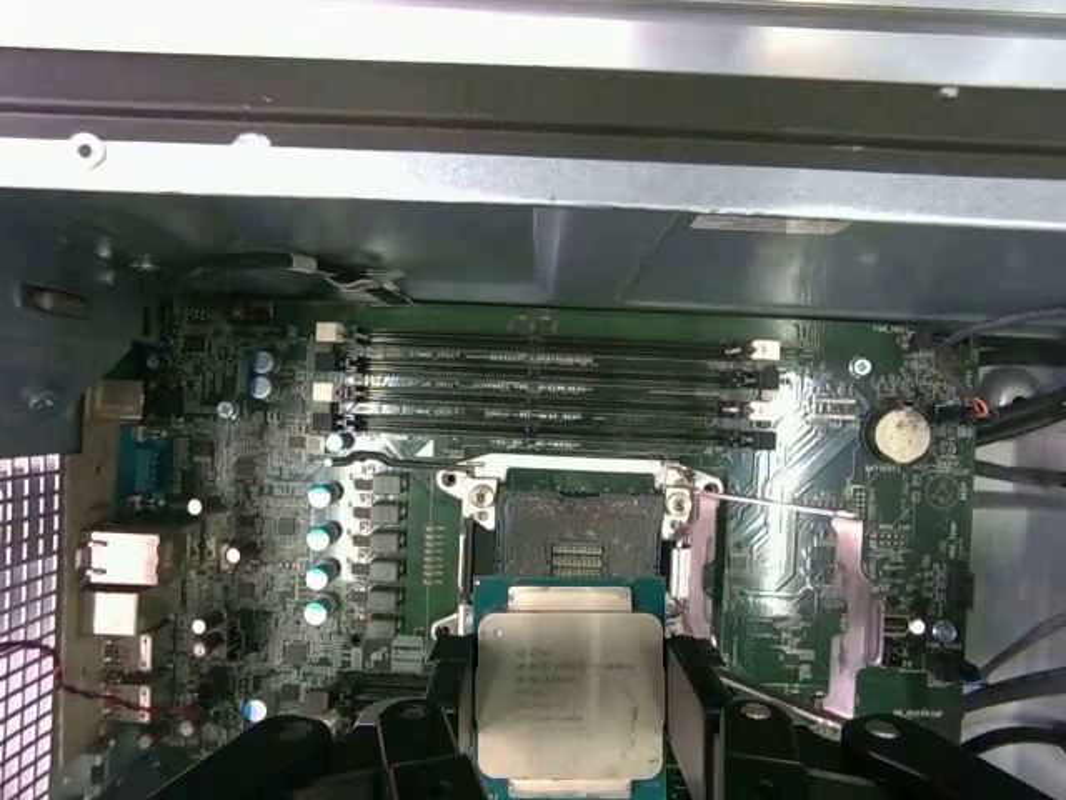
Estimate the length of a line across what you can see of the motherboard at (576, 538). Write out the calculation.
Real span: about 28.4 cm
Edges: (169, 530), (969, 547)
Apparent span = sqrt((969 - 169)^2 + (547 - 530)^2) = 800 px
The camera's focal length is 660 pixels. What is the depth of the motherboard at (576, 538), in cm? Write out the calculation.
Distance from the camera = focal length * real span / apparent span = 660 * 28.4 / 800 = 23.4 cm
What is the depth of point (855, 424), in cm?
23.8
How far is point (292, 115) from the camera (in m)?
0.09
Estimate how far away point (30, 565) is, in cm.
19.3
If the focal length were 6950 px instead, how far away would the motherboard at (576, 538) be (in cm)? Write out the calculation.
Distance from the camera = focal length * real span / apparent span = 6950 * 28.4 / 800 = 246.7 cm
